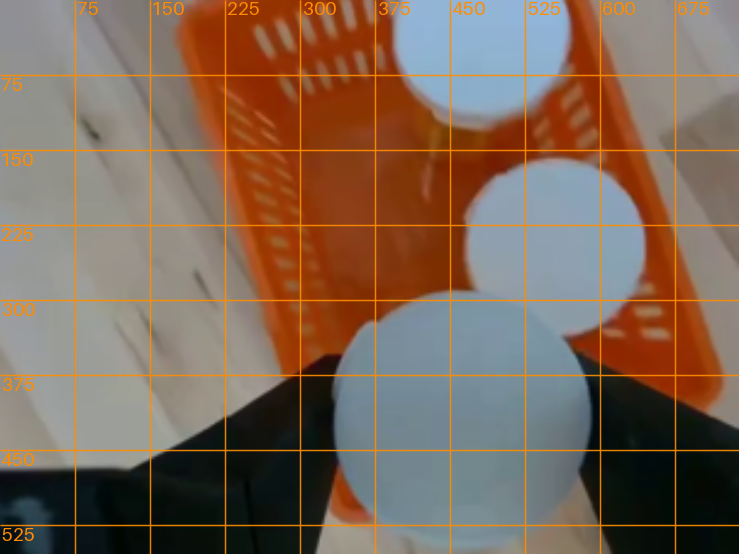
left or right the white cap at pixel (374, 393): left
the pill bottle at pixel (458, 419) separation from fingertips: 0.024 m
